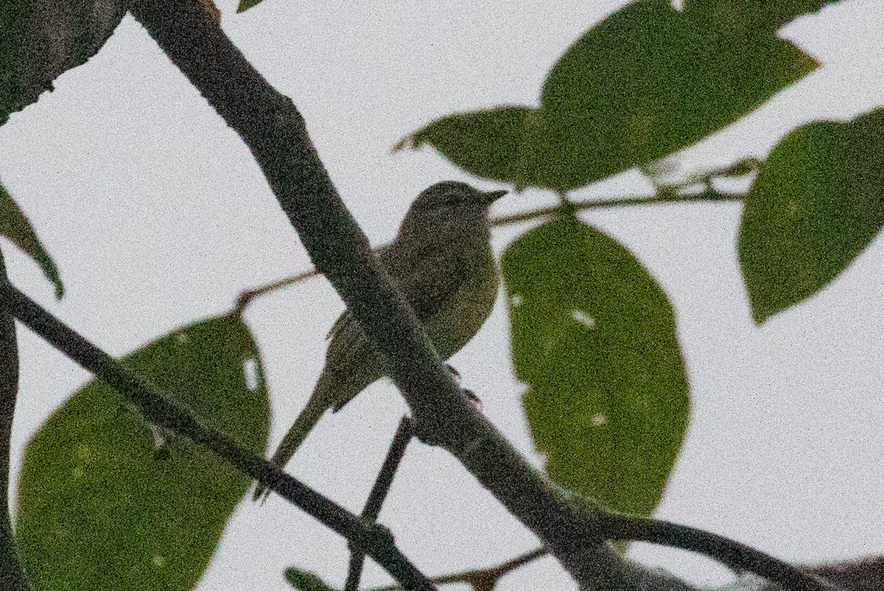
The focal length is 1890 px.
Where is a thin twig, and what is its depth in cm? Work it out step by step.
Pixel: (530, 217)
Opposite edges: (239, 298), (742, 195)
Span in the image = sqrt((742 - 239)^2 + (298 - 195)^2) = 513 px
Physical span ≈ 13.2 cm
Distance from the camera = focal length * physical span / span in the image = 1890 * 13.2 / 513 = 48.6 cm
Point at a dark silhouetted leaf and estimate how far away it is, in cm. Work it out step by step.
Pixel: (596, 364)
Opposite edges: (556, 220), (638, 512)
Span in the image = sqrt((638 - 556)^2 + (512 - 220)^2) = 303 px
Physical span ≈ 8.0 cm
Distance from the camera = focal length * physical span / span in the image = 1890 * 8.0 / 303 = 49.9 cm
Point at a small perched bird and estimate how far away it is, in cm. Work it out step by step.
Pixel: (429, 287)
Opposite edges: (255, 497), (499, 192)
Span in the image = sqrt((499 - 255)^2 + (497 - 192)^2) = 391 px
Physical span ≈ 12.8 cm
Distance from the camera = focal length * physical span / span in the image = 1890 * 12.8 / 391 = 61.9 cm
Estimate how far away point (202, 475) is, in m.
0.482
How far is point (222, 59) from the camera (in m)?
0.371
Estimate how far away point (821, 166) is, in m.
0.436
